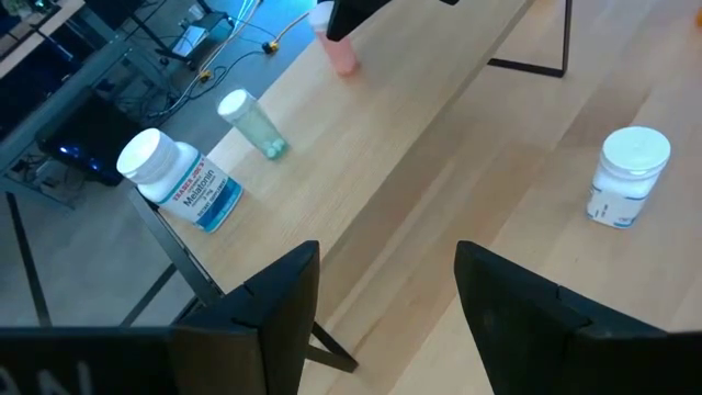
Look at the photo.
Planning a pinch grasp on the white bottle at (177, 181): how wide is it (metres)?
About 0.049 m, judging by the image.
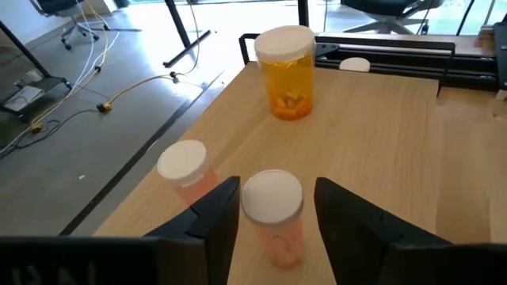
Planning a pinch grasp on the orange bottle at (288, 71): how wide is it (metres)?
About 0.040 m, judging by the image.
